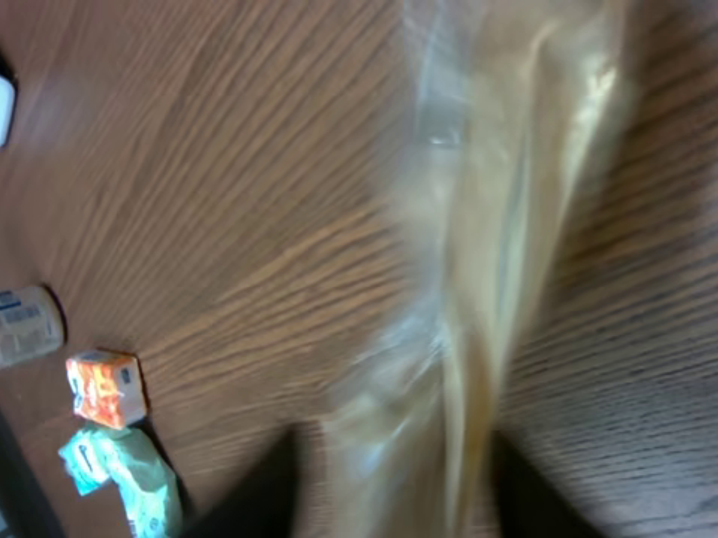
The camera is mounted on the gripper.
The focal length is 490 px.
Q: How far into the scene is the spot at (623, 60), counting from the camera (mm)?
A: 148 mm
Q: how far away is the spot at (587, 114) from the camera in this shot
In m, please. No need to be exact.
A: 0.16 m
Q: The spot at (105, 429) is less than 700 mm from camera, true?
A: yes
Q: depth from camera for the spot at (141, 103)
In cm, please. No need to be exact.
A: 31 cm
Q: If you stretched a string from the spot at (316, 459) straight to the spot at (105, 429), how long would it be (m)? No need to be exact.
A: 0.21 m
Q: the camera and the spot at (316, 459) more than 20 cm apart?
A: yes
